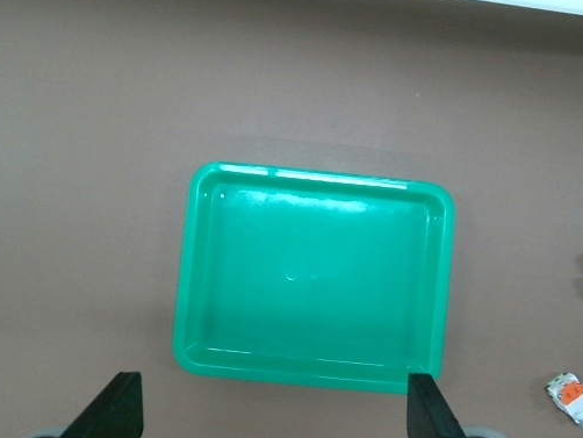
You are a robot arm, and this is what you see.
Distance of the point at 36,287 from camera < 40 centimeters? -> nope
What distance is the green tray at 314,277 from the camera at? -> 58.6 centimeters
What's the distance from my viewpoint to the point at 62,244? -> 58.9 centimeters
